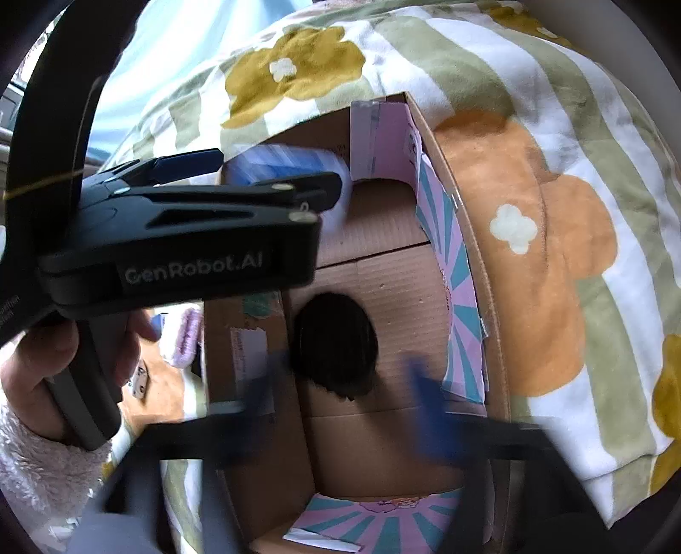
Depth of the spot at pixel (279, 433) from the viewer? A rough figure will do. around 18 centimeters
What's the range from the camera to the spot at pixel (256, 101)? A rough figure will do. around 30 centimeters
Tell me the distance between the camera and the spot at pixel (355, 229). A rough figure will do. around 24 centimeters
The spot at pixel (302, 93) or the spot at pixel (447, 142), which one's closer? the spot at pixel (447, 142)
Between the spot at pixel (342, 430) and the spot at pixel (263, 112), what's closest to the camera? the spot at pixel (342, 430)
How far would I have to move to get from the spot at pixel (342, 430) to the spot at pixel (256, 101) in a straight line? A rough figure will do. around 44 centimeters
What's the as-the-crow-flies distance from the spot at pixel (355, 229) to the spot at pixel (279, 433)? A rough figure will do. around 19 centimeters
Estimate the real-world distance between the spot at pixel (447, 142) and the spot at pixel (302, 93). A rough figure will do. around 19 centimeters
